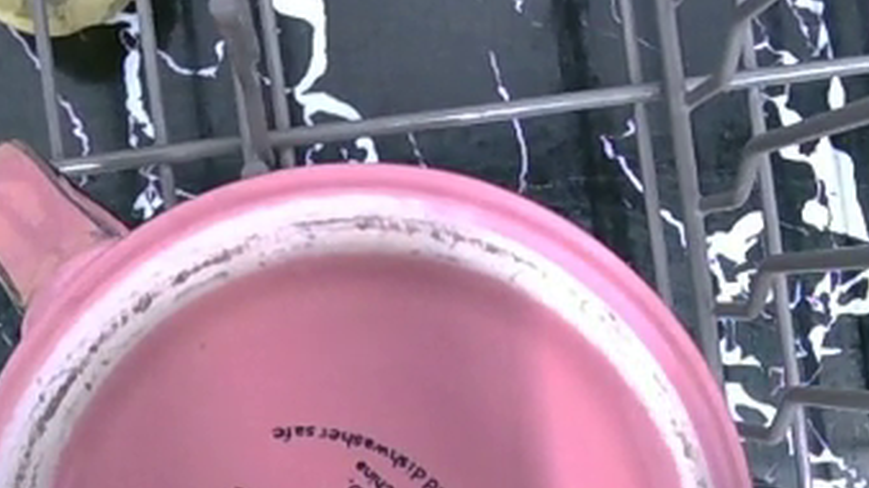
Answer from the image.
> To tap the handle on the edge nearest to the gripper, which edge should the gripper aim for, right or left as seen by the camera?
right
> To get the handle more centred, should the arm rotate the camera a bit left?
yes
